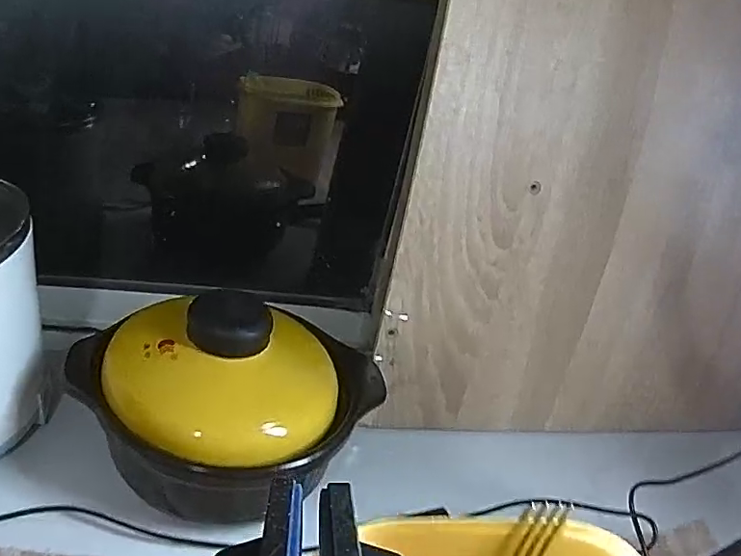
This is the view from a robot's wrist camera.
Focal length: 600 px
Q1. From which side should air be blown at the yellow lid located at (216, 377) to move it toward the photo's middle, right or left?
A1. left

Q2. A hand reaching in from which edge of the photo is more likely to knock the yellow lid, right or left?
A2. left

